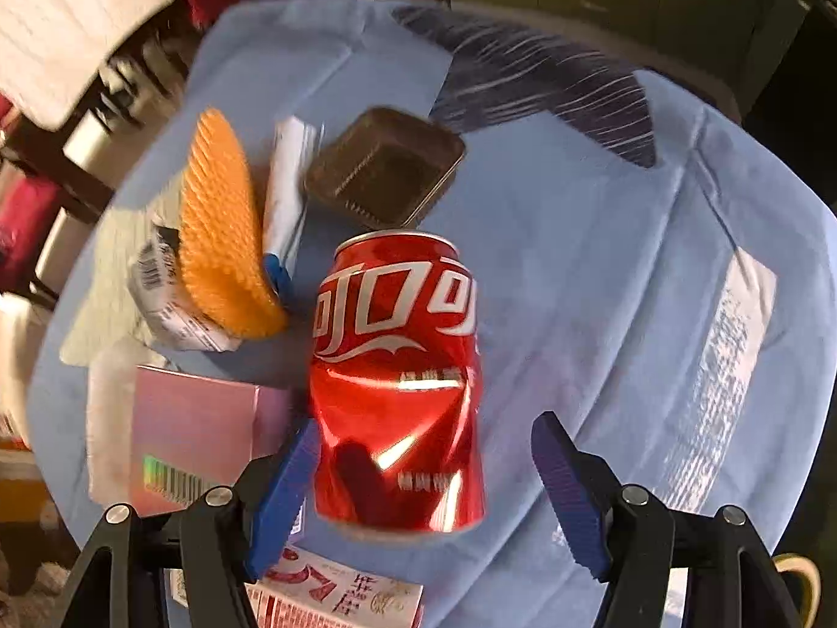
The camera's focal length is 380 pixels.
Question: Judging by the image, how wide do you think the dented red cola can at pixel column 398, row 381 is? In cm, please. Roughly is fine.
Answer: 6 cm.

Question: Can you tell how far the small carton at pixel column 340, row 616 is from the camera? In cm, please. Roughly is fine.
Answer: 11 cm.

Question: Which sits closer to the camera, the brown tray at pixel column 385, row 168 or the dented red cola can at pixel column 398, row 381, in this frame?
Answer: The dented red cola can.

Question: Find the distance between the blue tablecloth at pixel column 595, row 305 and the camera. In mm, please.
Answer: 170 mm.

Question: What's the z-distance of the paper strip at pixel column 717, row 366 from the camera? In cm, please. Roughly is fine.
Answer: 15 cm.

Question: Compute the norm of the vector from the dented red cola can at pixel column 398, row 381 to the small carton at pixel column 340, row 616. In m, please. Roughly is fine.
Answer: 0.10 m.

